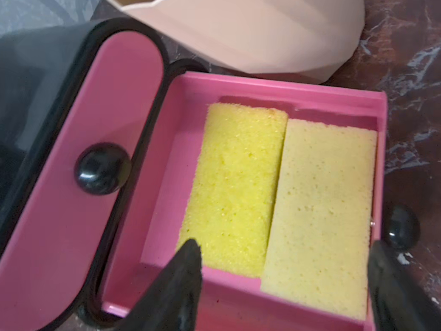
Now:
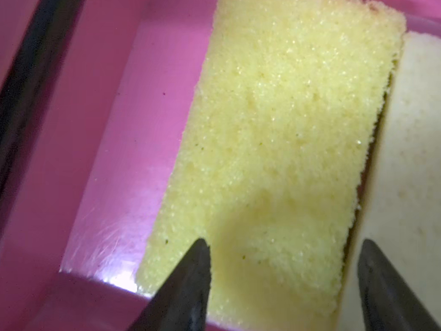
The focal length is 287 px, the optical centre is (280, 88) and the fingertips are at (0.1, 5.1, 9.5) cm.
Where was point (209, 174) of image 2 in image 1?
[205, 196]
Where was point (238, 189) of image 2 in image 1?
[218, 201]
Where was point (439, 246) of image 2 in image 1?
[308, 215]
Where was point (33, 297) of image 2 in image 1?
[127, 270]
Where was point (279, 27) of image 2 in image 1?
[232, 126]
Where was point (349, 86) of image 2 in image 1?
[262, 147]
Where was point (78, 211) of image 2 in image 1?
[148, 231]
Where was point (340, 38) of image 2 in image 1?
[258, 126]
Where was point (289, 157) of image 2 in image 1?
[239, 183]
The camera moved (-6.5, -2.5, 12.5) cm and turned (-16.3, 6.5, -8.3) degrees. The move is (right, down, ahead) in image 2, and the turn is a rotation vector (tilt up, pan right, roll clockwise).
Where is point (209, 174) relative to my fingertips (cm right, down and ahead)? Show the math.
In image 1: (205, 196)
Lens distortion: small, but non-square pixels can throw off triangulation
Depth by eye ≈ 10.0 cm
Right of the camera ≈ -2.5 cm
Down from the camera ≈ 2.8 cm
From the fingertips = (right, down, depth) − fingertips = (-2.5, 2.8, 10.0) − (0.1, 5.1, 9.5) = (-2.6, -2.3, 0.5) cm
Would closing now pinch that exact spot? no
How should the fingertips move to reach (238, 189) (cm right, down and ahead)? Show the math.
In image 1: (218, 201)
Lens distortion: small, but non-square pixels can throw off triangulation
Depth by eye ≈ 9.9 cm
Right of the camera ≈ -1.5 cm
Down from the camera ≈ 3.2 cm
From the fingertips = (right, down, depth) − fingertips = (-1.5, 3.2, 9.9) − (0.1, 5.1, 9.5) = (-1.6, -1.9, 0.4) cm
Would closing now pinch that exact spot? maybe
